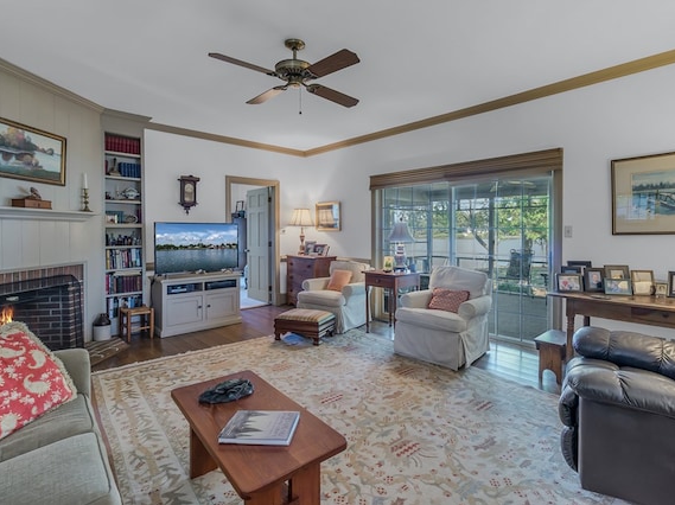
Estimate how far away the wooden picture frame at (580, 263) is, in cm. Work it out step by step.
Endpoints: (566, 263), (591, 263)
True span ~ 22.9 cm
Span in pixels = 591 - 566 = 25 px
Focal length ~ 370 px
Distance from the camera = focal length * true span / span in pixels = 370 * 22.9 / 25 = 338.9 cm
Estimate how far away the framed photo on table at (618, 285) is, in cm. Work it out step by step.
Endpoints: (603, 286), (631, 287)
True span ~ 22.8 cm
Span in pixels = sqrt((631 - 603)**2 + (287 - 286)**2) = 28 px
Distance from the camera = focal length * true span / span in pixels = 370 * 22.8 / 28 = 301.3 cm
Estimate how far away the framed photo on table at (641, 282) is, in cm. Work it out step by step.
Endpoints: (642, 269), (642, 295)
True span ~ 20.7 cm
Span in pixels = 295 - 269 = 26 px
Distance from the camera = focal length * true span / span in pixels = 370 * 20.7 / 26 = 294.6 cm
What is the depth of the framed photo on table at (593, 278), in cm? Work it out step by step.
Endpoints: (593, 267), (593, 292)
True span ~ 20.9 cm
Span in pixels = 292 - 267 = 25 px
Distance from the camera = focal length * true span / span in pixels = 370 * 20.9 / 25 = 309.3 cm
